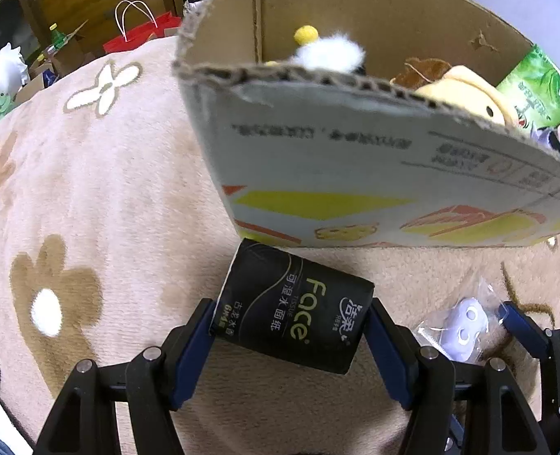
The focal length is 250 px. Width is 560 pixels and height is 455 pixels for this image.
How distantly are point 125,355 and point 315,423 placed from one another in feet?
0.367

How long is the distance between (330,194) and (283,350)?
0.213ft

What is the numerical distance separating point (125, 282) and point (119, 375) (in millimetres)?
73

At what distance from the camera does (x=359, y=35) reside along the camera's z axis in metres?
0.130

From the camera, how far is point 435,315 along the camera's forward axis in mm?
123

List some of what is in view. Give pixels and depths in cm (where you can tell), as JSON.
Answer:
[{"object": "green pack", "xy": [540, 87]}, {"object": "blanket", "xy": [109, 215], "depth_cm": 13.8}, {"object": "black tissue pack", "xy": [293, 309], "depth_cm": 9.7}, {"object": "box", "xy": [375, 165], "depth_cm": 5.4}]

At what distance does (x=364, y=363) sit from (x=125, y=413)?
144 mm

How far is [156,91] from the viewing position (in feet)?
0.561

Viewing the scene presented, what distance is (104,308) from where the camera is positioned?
0.120 meters

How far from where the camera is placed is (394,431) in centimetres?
10.0

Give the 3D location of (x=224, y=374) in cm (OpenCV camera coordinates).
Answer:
(-2.9, 7.5, 11.2)

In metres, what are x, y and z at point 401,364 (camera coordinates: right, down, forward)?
(0.039, 0.044, 0.066)

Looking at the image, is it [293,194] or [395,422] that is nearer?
[293,194]

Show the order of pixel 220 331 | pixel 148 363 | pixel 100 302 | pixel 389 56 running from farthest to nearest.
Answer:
pixel 389 56, pixel 100 302, pixel 220 331, pixel 148 363

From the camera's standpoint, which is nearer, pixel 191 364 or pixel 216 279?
pixel 191 364

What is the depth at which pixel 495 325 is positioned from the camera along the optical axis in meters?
0.120

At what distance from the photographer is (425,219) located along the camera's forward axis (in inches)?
3.47

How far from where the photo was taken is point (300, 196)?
73mm
